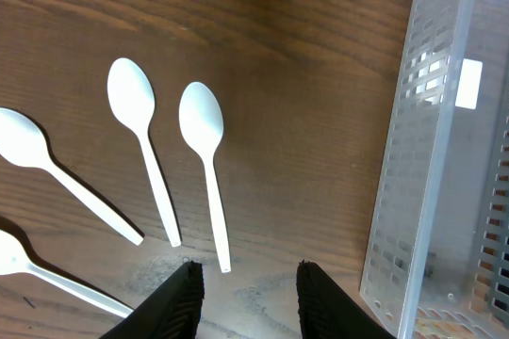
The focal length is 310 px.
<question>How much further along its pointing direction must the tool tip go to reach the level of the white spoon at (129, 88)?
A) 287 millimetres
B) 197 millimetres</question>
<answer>B</answer>
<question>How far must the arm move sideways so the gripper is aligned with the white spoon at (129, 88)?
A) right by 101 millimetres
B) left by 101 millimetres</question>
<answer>B</answer>
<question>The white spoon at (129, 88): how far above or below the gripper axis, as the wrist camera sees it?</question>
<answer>up by 19 millimetres</answer>
